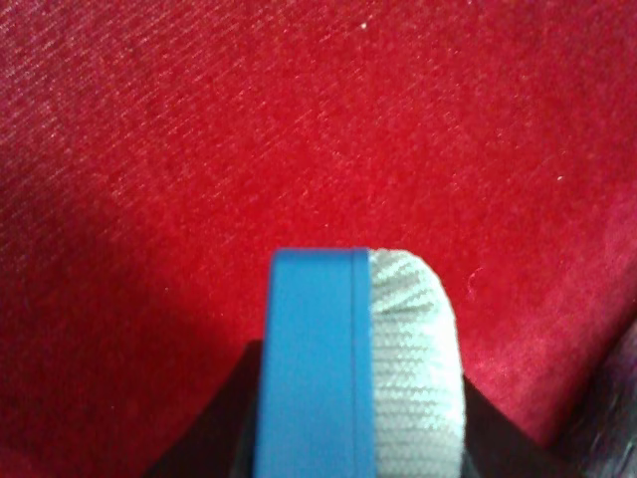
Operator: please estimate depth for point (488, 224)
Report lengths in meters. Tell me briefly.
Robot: The camera sees point (488, 224) at a depth of 0.193 m.
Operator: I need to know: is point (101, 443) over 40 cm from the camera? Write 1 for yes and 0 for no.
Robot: 0
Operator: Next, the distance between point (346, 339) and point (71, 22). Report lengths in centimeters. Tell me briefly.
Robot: A straight line from point (346, 339) to point (71, 22) would be 9.7 cm long.
